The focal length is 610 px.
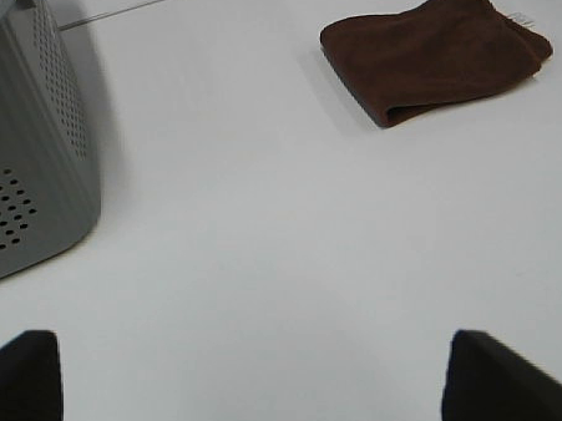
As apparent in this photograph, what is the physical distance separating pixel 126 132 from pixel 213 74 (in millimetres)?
107

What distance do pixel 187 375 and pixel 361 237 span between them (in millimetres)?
158

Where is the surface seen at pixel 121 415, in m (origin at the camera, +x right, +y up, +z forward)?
(-0.099, -0.128, 0.381)

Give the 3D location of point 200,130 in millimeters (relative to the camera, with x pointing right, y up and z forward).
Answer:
(-72, 72, 547)

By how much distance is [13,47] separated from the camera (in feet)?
1.14

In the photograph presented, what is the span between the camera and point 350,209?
469 mm

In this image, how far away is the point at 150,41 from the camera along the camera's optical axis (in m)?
0.65

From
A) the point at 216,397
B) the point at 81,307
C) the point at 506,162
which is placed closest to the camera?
the point at 216,397

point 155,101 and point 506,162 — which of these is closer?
point 506,162

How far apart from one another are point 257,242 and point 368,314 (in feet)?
0.33

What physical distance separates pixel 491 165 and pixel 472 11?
17.8 centimetres

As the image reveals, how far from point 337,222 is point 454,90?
171mm

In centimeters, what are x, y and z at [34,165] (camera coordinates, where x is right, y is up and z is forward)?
(-16.3, 3.0, 40.1)

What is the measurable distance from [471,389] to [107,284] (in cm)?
37.4

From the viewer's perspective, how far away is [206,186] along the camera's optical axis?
19.72 inches

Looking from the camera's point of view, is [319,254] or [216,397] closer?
[216,397]

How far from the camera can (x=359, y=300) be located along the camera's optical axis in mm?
417

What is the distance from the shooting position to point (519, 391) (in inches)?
3.73

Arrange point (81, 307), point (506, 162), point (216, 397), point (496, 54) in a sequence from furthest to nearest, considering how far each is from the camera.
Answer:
1. point (496, 54)
2. point (506, 162)
3. point (81, 307)
4. point (216, 397)

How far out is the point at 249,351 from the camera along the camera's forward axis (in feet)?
1.31

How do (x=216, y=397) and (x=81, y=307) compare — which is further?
(x=81, y=307)

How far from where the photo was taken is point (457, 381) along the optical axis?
11.7cm

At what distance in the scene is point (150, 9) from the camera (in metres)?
0.69
